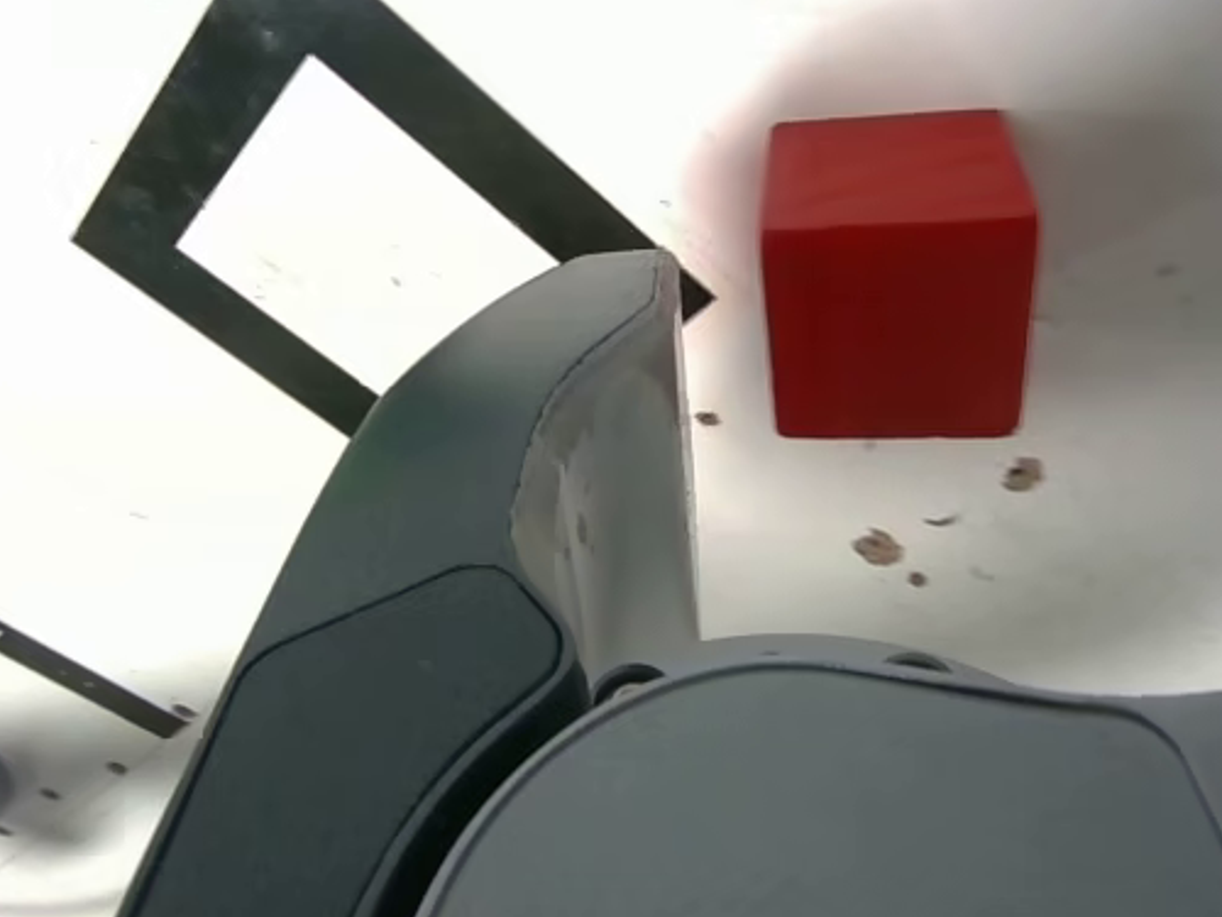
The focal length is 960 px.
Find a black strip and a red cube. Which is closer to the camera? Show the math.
Black strip: pixel (125, 712), depth ≈ 33.7 cm
Red cube: pixel (898, 226), depth ≈ 13.6 cm
Depths: 13.6 < 33.7
Closer to the camera: red cube
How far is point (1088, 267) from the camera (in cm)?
17.9
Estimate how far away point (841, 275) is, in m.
0.14
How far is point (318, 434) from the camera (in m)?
0.24
